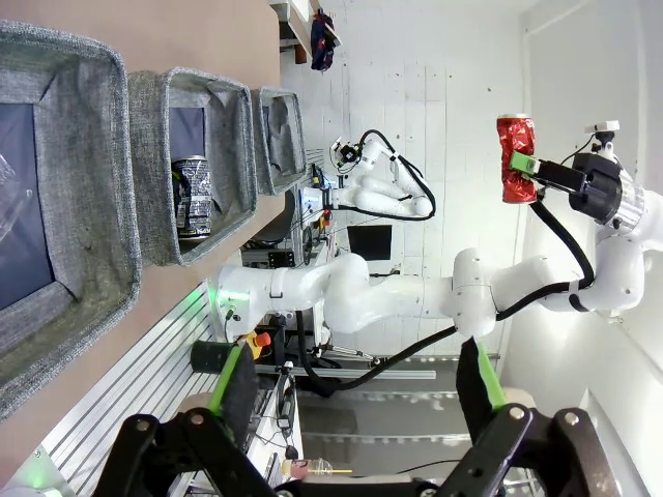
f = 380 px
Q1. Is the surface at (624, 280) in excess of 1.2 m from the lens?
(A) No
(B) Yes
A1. A

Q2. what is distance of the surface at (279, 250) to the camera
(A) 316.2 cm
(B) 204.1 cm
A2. B

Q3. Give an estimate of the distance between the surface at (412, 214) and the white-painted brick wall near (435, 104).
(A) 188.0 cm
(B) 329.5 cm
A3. A

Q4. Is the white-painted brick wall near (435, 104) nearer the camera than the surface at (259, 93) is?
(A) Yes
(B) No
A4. B

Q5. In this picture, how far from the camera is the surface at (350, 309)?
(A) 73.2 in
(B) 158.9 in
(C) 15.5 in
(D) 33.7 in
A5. D

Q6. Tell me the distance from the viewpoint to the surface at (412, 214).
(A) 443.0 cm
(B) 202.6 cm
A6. B

